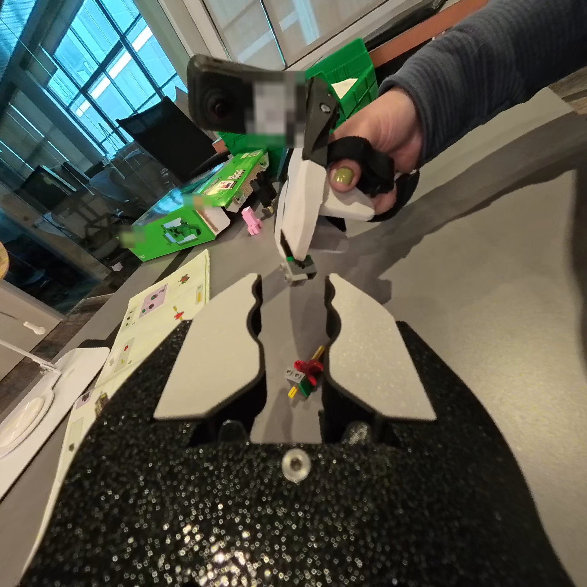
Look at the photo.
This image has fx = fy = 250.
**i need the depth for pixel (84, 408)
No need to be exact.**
27 cm

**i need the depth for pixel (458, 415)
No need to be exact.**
6 cm

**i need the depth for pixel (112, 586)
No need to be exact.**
4 cm

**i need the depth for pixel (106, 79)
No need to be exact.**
407 cm

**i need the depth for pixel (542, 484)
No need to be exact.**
10 cm

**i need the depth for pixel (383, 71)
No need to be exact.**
58 cm

